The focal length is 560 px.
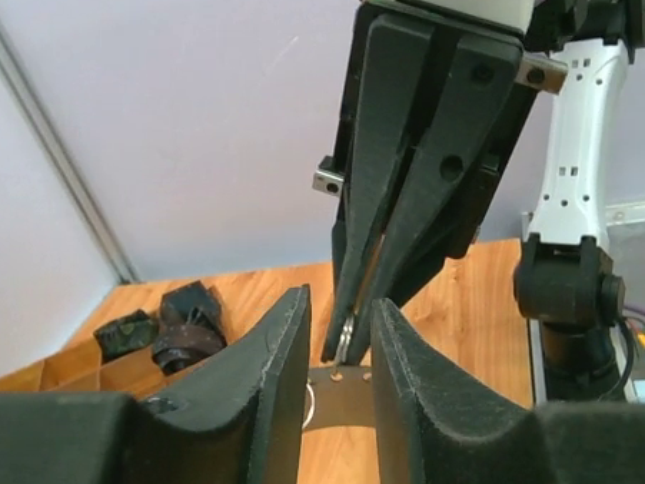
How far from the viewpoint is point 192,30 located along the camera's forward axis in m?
0.79

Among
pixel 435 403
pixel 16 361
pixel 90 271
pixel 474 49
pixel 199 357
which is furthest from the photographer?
pixel 90 271

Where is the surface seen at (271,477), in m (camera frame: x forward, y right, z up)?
(0.082, -0.007, -0.034)

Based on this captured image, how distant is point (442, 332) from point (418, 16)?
52.2 centimetres

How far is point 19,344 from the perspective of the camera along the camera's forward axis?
33.74 inches

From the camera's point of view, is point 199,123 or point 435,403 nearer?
point 435,403

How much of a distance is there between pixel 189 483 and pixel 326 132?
794mm

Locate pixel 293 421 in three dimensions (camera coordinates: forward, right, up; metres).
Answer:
(0.118, -0.006, -0.038)

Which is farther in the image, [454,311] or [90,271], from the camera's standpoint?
[90,271]

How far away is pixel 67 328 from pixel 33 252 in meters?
0.14

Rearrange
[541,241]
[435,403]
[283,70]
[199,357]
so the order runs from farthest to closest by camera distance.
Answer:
[283,70] → [199,357] → [541,241] → [435,403]

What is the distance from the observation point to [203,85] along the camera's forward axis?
83.3cm

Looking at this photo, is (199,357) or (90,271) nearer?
(199,357)

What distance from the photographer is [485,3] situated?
0.607 feet

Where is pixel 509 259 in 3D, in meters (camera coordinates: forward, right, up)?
(0.745, 0.252, -0.024)

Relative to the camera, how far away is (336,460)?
21.81 inches

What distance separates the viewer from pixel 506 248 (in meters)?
0.77

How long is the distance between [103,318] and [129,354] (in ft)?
0.79

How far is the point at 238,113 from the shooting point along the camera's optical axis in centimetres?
84.4

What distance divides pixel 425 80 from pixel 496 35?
0.03 meters

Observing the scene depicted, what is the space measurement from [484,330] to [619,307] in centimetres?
19.6

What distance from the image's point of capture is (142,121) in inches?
35.13

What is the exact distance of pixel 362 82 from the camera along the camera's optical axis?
0.20 meters
